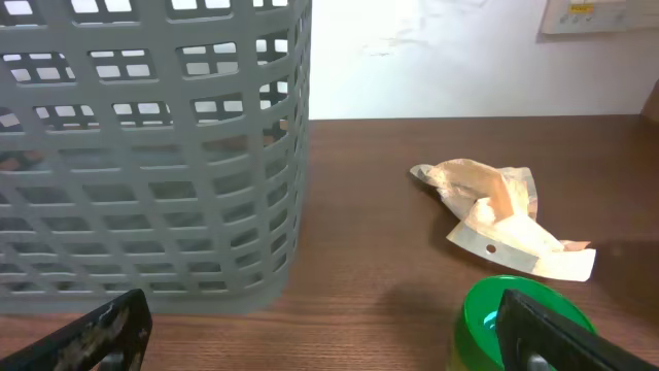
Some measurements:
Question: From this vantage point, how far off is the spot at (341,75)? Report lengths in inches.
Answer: The camera is 22.4in from the spot at (341,75).

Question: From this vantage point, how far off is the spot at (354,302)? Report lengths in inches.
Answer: The camera is 11.2in from the spot at (354,302).

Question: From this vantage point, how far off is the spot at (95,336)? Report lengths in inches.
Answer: The camera is 2.7in from the spot at (95,336).

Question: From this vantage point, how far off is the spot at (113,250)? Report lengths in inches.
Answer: The camera is 8.5in from the spot at (113,250).

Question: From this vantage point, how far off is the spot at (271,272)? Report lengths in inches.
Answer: The camera is 10.1in from the spot at (271,272).

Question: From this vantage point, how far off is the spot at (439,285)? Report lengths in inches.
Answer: The camera is 11.7in from the spot at (439,285).

